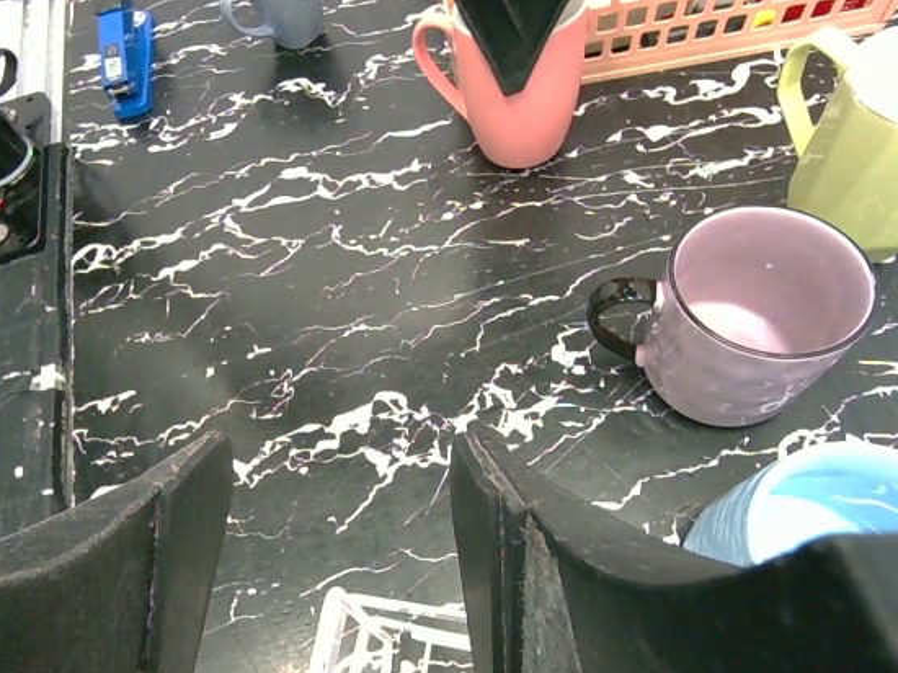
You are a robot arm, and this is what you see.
**lateral offset of the pink cup at (518,128) from the gripper fingers in cm? Just the number. Positive means right.**
10.8

**Should you shift left or right to be lined up with the light blue mug at (830,487)?**
right

**How much approach distance remains between the fingertips and the light blue mug at (830,487) in cm? Just the number.**
5.2

**Lateral offset, tool tip to the mauve cup at (764,298) in cm? Just the number. Positive means right.**
22.0

**how far do I still have to push forward to be even with the mauve cup at (764,298)
Measure in cm. Just the number.**
16.2

**Approach-axis distance from fingertips to the pink cup at (518,128), please. Measure in cm. Just the number.**
31.4

